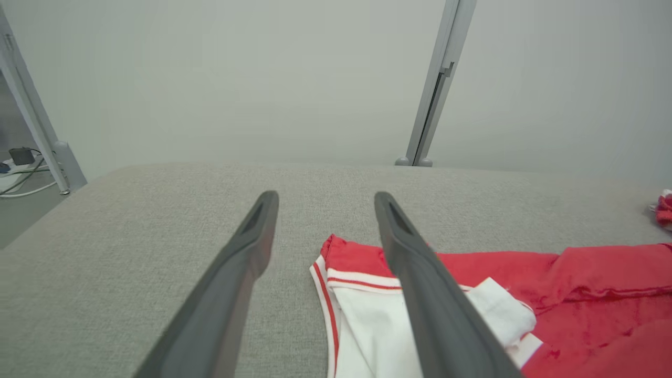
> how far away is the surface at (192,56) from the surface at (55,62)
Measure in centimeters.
Roughly 35.1 cm.
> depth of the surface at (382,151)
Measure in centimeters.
74.7 cm or so.
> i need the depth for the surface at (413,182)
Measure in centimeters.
It's about 39.4 cm away.
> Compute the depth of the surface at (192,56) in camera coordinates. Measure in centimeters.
I'd estimate 59.7 cm.
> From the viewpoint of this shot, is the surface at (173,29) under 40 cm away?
No
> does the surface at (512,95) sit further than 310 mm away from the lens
Yes
